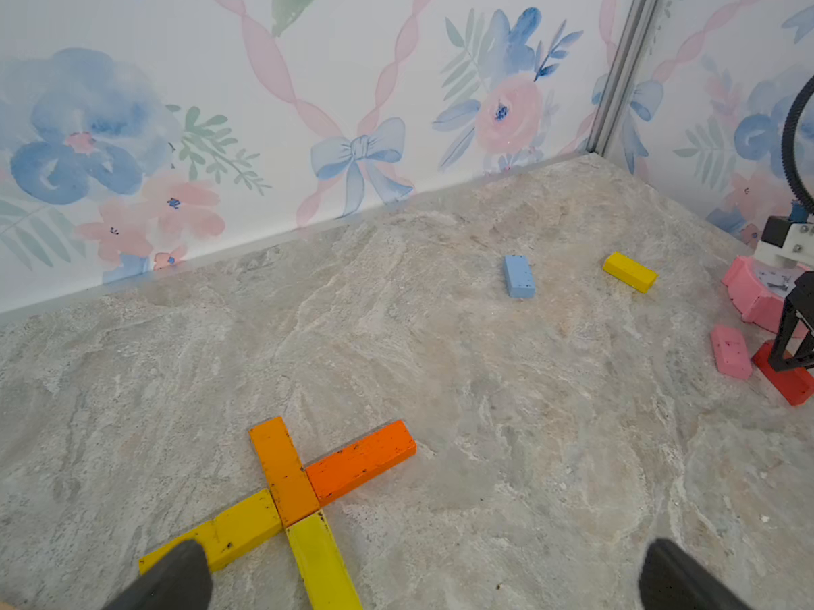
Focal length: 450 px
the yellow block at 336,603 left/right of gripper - left
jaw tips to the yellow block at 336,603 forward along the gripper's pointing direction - 12.0 centimetres
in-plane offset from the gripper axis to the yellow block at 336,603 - left 6.1 centimetres, down 21.6 centimetres
